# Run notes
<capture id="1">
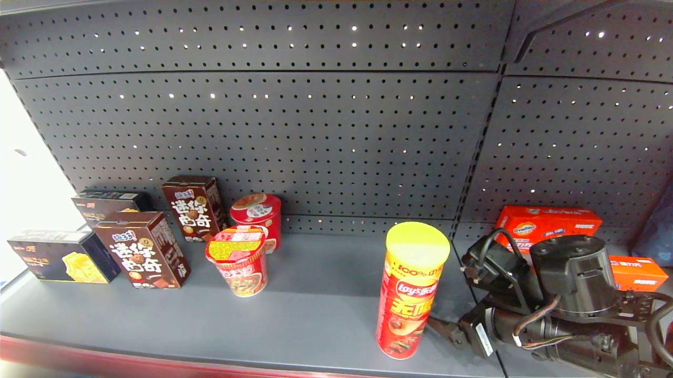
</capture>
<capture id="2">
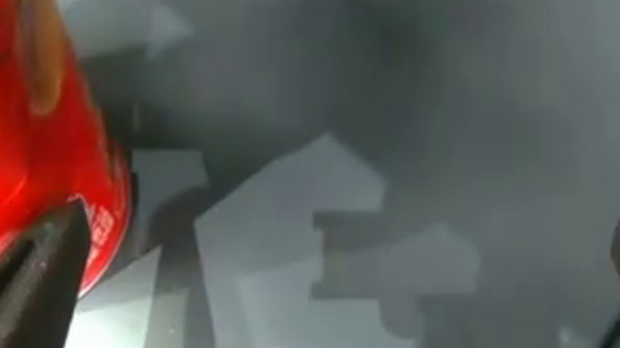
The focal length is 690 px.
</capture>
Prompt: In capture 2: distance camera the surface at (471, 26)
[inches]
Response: 8.2

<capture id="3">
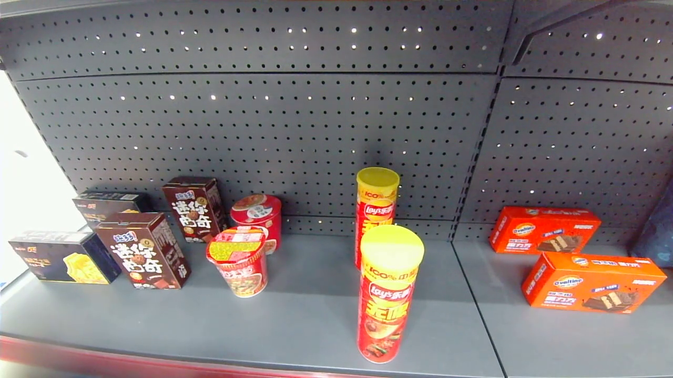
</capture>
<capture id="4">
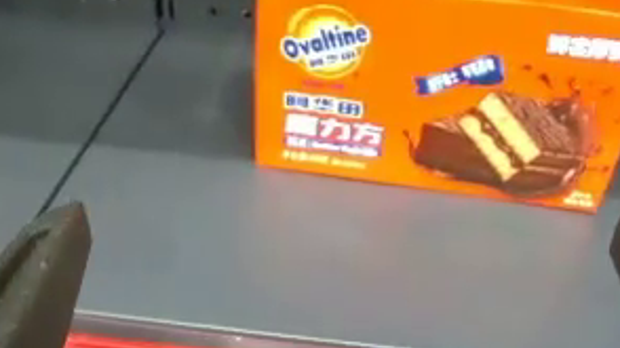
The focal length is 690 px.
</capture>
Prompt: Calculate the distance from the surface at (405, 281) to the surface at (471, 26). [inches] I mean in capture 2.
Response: 3.2

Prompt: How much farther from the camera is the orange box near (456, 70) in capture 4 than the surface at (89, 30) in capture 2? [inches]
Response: 3.2

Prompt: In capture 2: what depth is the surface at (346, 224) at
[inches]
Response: 7.2

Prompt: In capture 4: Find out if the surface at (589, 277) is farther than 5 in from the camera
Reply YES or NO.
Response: YES

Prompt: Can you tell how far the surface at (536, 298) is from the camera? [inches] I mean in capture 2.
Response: 7.2

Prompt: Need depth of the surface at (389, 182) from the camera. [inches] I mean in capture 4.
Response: 12.4

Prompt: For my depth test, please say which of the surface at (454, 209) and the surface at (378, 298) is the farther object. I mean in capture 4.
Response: surface at (454, 209)

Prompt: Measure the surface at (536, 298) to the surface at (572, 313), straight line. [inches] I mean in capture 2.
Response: 0.4

